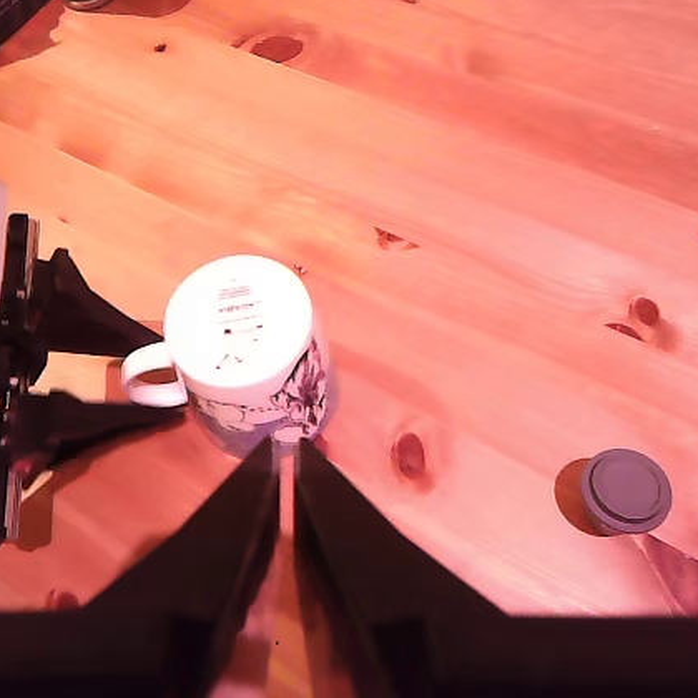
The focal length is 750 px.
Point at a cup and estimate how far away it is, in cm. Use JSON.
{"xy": [246, 349], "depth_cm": 34.5}
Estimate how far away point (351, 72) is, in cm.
53.1
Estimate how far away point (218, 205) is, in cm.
48.9
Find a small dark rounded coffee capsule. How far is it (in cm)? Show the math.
Pixel: (625, 489)
Opposite edges: (624, 450), (629, 533)
Size in the image = √((629 − 624)² + (533 − 450)²) = 83 px
Actual size ≈ 3.5 cm
Depth = focal length × actual size / size in the image = 750 × 3.5 / 83 = 31.6 cm
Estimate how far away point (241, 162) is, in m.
0.505
